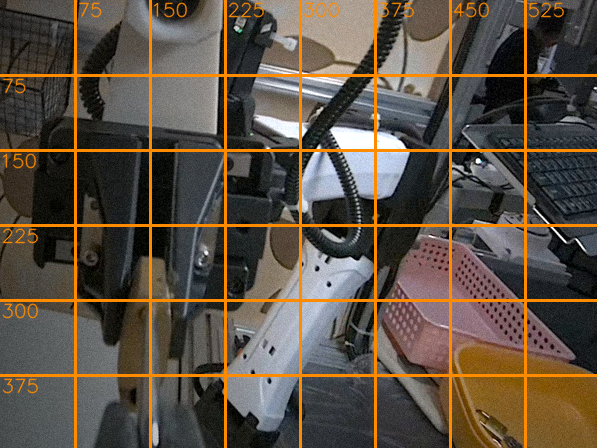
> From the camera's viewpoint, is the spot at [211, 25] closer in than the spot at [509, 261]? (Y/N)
Y.
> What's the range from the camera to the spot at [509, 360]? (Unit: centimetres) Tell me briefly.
The spot at [509, 360] appears at a camera distance of 92.1cm.
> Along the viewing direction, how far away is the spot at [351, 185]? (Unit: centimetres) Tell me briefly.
In camera coordinates, the spot at [351, 185] has a depth of 45.7cm.
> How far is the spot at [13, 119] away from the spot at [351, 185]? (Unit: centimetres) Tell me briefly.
The distance separating the spot at [13, 119] and the spot at [351, 185] is roughly 39.1cm.
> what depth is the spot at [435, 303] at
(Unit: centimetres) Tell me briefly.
From the viewpoint of this photo, the spot at [435, 303] is 118.2cm away.
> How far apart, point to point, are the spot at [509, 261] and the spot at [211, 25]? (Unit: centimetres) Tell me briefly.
Between the spot at [509, 261] and the spot at [211, 25], the distance is 132.6cm.
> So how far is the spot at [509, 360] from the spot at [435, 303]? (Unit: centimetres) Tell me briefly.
The distance of the spot at [509, 360] from the spot at [435, 303] is about 26.8cm.
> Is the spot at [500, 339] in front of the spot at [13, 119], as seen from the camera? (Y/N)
N.
